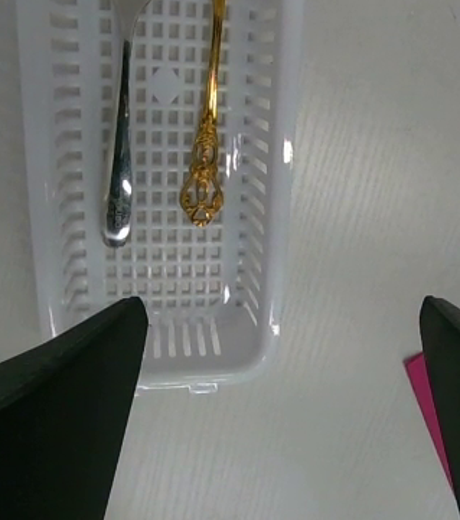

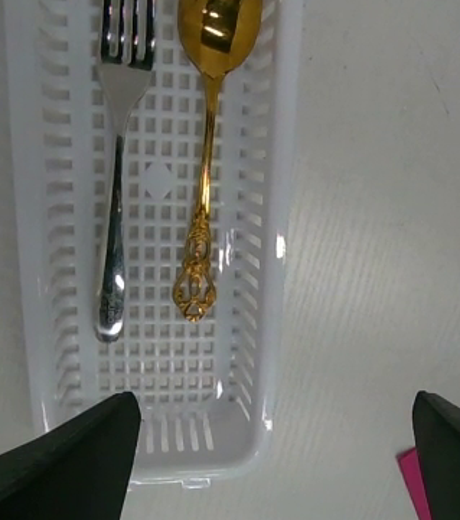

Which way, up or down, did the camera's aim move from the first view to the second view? up
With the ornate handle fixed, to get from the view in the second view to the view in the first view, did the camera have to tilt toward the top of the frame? no
